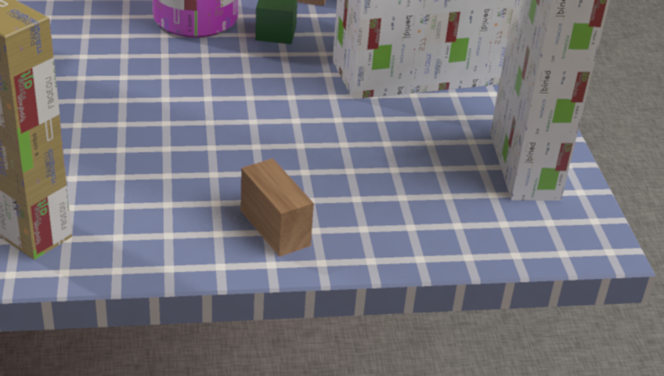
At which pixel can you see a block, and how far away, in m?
(276, 207), 0.776 m

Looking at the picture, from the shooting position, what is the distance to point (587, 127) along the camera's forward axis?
7.192ft

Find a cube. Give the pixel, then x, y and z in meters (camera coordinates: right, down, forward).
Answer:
(276, 20), at (-0.051, -0.153, 1.018)

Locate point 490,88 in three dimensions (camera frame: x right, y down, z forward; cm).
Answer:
(14.1, -8.9, 99.3)

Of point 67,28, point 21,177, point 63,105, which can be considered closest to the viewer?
point 21,177

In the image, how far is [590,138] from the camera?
85.13 inches

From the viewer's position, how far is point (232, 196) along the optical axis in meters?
0.847

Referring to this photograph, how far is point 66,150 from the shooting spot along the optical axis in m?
0.879

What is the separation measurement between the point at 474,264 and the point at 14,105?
33.6 cm

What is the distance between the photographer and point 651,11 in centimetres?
259.6

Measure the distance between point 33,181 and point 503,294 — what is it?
33.7 centimetres

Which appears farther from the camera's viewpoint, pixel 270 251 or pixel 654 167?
pixel 654 167

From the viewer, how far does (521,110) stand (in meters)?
0.837

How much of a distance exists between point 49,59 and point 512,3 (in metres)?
0.419

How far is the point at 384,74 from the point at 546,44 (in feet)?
0.676

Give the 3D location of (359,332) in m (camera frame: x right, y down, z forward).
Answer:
(0.041, 0.221, 1.703)

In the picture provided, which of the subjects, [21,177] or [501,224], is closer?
[21,177]

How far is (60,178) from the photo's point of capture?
2.496 ft

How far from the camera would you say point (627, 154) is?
2.126 m
